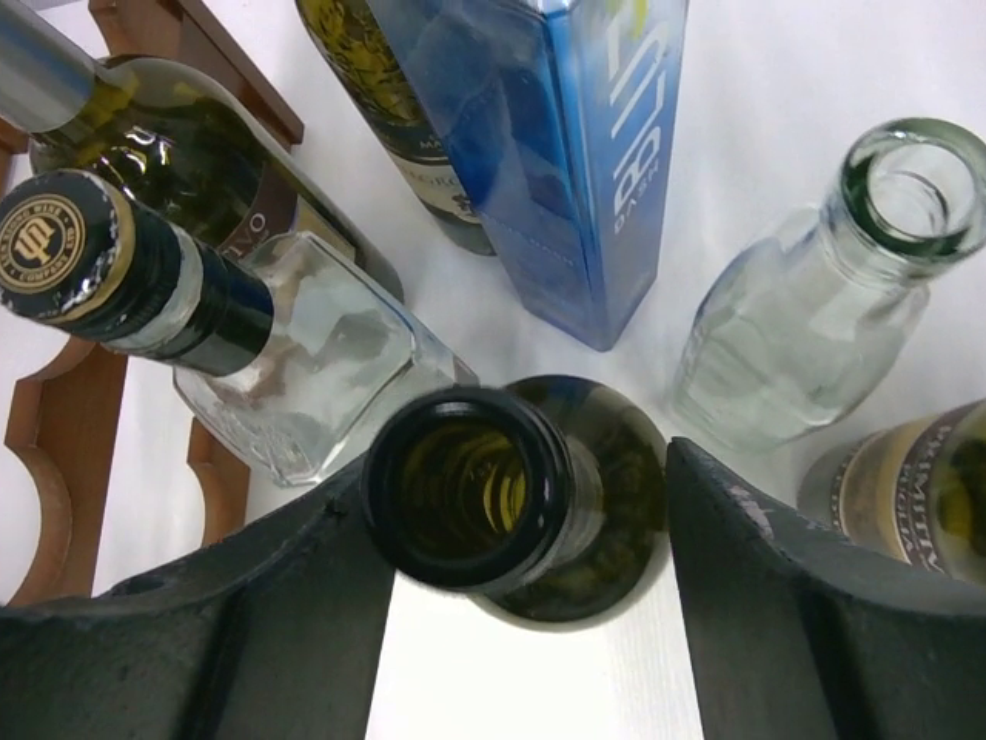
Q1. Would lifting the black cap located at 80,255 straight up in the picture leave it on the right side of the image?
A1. No

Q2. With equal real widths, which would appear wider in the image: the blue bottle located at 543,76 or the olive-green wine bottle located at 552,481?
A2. The olive-green wine bottle

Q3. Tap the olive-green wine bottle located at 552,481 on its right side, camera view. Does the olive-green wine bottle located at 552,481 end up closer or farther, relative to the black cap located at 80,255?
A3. Closer

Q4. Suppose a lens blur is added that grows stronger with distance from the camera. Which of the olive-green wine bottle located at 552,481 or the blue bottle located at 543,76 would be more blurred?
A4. The blue bottle

